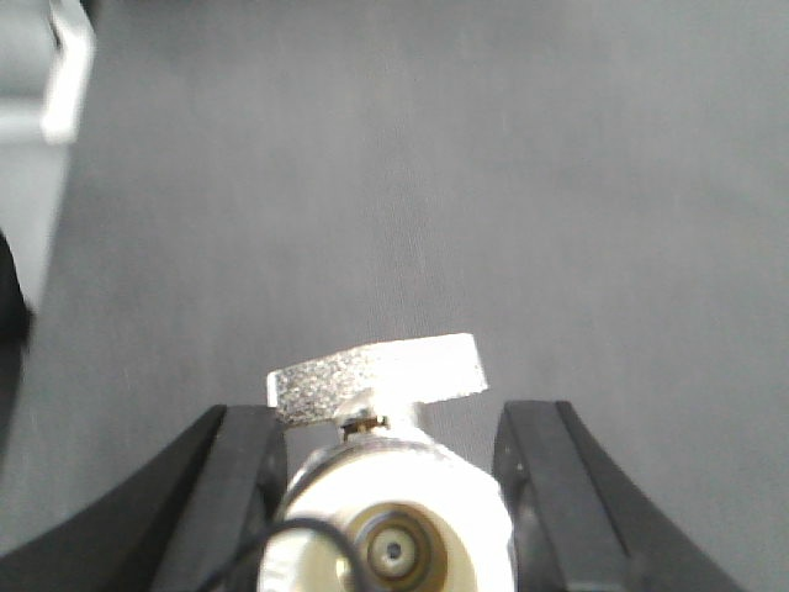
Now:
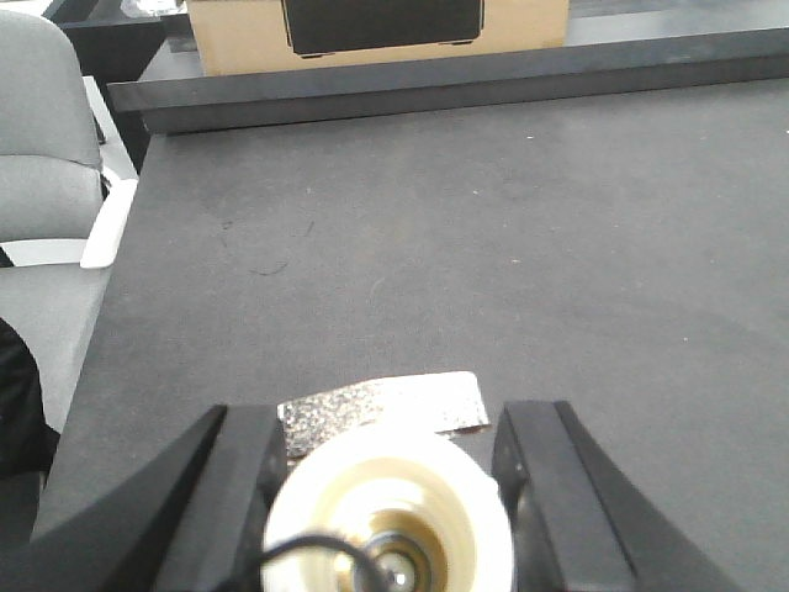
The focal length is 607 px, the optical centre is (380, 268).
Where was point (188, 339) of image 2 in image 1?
[162, 215]
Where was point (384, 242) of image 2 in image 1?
[364, 101]
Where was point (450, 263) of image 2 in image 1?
[437, 124]
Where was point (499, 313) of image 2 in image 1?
[488, 178]
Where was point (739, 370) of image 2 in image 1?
[730, 230]
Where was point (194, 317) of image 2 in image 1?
[166, 191]
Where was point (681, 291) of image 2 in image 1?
[678, 148]
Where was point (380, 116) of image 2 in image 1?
out of view
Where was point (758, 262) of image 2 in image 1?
[761, 113]
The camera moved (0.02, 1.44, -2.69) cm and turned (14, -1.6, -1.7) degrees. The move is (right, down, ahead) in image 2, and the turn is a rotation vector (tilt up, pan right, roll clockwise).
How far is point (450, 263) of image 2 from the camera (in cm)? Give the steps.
Same point in image 1: (437, 124)
Lens distortion: small
Corrected for the turn = (437, 124) rotated by (-14, 1.6, 1.7) degrees = (454, 277)
Shift in y = 277 − 263 = 14 px
Pixels from centre = 277 − 268 = 9 px
Depth = (focal length × move down − pixels from centre × move ahead) / shift = (607 × 1.44 − 9 × (-2.69)) / 14 = (874.08 − (-24.21)) / 14 = 898.29 / 14 = 64.2 cm
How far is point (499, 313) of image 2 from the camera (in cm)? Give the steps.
Same point in image 1: (488, 178)
Lens distortion: small
Corrected for the turn = (488, 178) rotated by (-14, 1.6, 1.7) degrees = (505, 331)
Shift in y = 331 − 313 = 18 px
Pixels from centre = 331 − 268 = 63 px
Depth = (focal length × move down − pixels from centre × move ahead) / shift = (607 × 1.44 − 63 × (-2.69)) / 18 = (874.08 − (-169.47)) / 18 = 1043.55 / 18 = 58.0 cm
